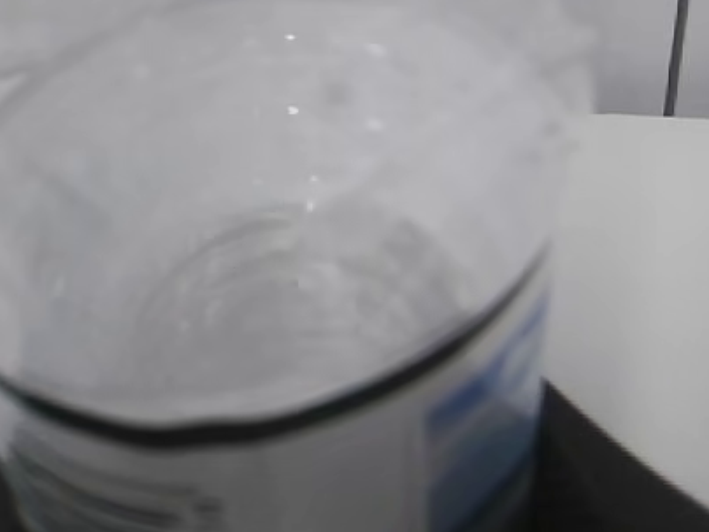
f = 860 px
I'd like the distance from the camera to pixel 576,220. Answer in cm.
30.2 cm
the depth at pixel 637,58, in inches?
13.7 in
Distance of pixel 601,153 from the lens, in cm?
32.9 cm
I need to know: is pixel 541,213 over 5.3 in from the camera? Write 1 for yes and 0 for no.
1
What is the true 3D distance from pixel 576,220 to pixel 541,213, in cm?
1.3 cm
